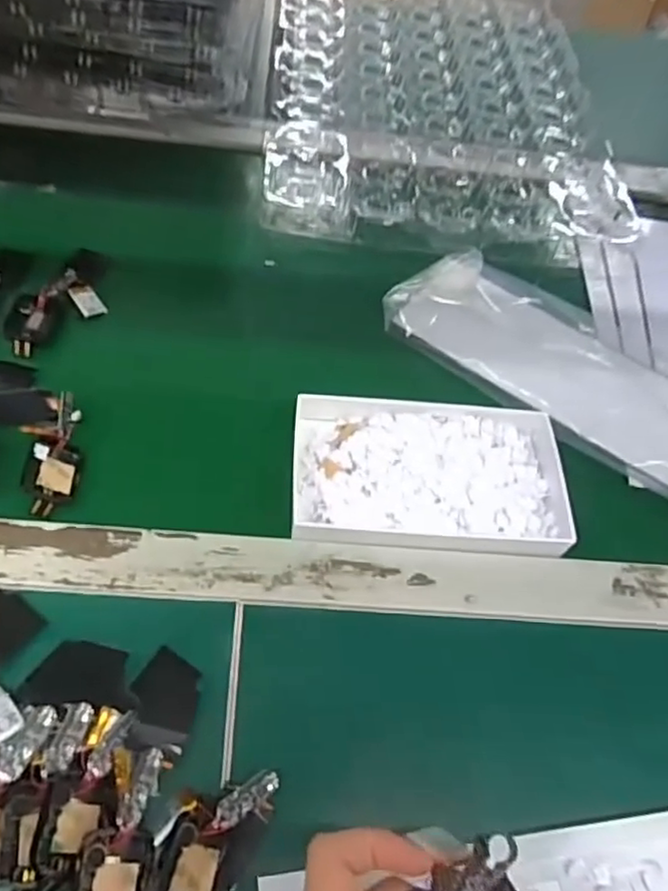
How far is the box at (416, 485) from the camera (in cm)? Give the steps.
Endpoints: (293, 467), (567, 487)
Physical size ≈ 18.3 cm
Apparent size = √((567 − 293)² + (487 − 467)²) = 275 px
Focal length ≈ 650 px
Depth = focal length × physical size ÷ apparent size = 650 × 18.3 ÷ 275 = 43.3 cm
